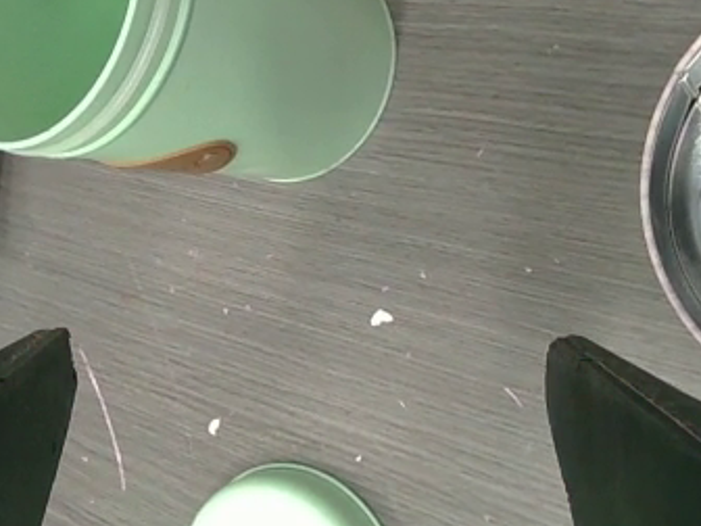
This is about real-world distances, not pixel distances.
* **point column 67, row 368 distance from point column 341, row 391:** 22.7 cm
* **point column 414, row 424 depth from viewpoint:** 34.9 cm
* **point column 445, row 309 depth:** 34.1 cm
* **camera depth of point column 161, row 92:** 23.7 cm
